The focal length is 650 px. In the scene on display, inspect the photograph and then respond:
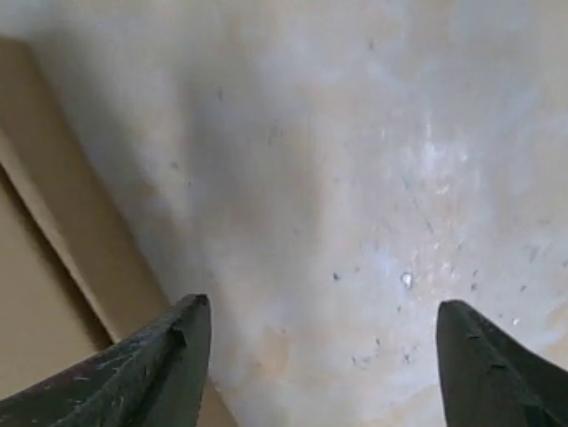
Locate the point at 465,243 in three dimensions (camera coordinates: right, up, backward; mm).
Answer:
(67, -11, -233)

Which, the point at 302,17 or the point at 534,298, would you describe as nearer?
the point at 302,17

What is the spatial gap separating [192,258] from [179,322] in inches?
4.14

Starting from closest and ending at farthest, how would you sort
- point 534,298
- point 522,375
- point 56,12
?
point 522,375 → point 56,12 → point 534,298

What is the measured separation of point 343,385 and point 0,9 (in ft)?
0.574

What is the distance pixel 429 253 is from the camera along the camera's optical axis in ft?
0.766

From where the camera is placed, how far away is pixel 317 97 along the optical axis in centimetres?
22.1

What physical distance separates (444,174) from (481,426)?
136mm

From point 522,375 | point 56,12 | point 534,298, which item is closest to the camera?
point 522,375

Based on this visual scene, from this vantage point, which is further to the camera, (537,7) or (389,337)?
(389,337)

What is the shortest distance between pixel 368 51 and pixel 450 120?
38mm

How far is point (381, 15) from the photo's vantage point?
0.710 ft

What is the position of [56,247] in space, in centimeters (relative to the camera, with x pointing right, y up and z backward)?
(-5.7, -0.9, -16.5)

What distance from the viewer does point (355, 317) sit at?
23.7 cm

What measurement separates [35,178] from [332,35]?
107mm

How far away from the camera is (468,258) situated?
0.770 ft

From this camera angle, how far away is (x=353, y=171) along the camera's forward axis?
0.227 metres

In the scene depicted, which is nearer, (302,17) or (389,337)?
(302,17)

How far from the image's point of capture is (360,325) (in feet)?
0.781

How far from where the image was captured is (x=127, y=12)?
0.214 m

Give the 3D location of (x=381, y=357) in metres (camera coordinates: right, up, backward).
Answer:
(0.037, -0.055, -0.241)

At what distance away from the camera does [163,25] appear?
21.5 cm

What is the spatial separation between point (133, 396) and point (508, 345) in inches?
2.47
